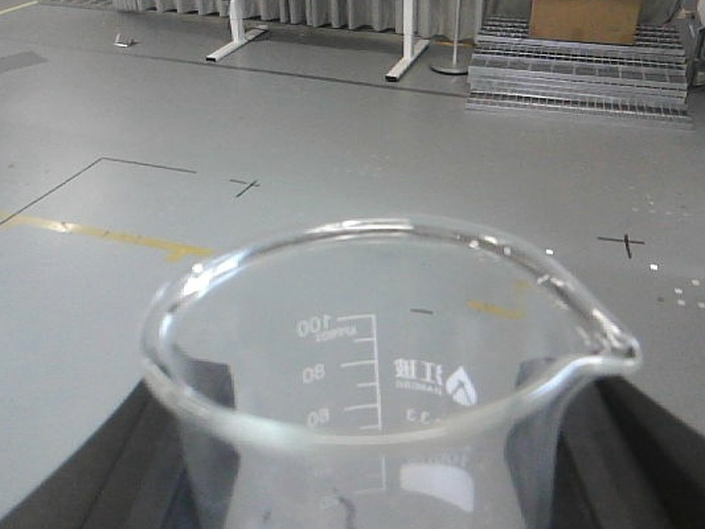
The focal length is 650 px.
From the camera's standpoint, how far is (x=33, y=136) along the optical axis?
275.8 centimetres

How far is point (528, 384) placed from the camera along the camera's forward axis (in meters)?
0.108

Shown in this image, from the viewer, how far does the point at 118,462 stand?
102 mm

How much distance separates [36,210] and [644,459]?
7.983 ft

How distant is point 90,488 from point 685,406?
160.4 centimetres

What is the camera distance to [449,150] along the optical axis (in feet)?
8.489

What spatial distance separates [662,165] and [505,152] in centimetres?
58.4

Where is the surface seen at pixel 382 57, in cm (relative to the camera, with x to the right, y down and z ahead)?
(16.7, -114.6, 356.0)

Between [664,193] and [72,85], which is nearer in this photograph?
[664,193]

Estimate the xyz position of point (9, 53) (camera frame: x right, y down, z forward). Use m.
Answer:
(-1.916, -1.187, 3.712)

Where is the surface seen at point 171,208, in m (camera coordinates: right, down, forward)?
(-0.617, -0.193, 2.250)

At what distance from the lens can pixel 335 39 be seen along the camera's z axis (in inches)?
151.89

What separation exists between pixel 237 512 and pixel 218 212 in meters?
2.164

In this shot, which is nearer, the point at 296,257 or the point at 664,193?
the point at 296,257

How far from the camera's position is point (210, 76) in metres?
3.351

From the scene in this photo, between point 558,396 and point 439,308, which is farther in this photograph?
point 439,308

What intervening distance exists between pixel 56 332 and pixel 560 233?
4.888ft

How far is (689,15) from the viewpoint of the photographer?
3412 millimetres

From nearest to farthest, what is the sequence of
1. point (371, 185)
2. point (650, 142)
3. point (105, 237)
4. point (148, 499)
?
point (148, 499) < point (105, 237) < point (371, 185) < point (650, 142)

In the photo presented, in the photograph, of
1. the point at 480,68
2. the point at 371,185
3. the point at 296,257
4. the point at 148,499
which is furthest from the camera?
the point at 480,68

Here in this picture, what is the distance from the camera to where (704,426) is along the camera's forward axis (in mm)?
1419

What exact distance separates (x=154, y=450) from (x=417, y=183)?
2300 mm

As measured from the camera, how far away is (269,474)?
103mm
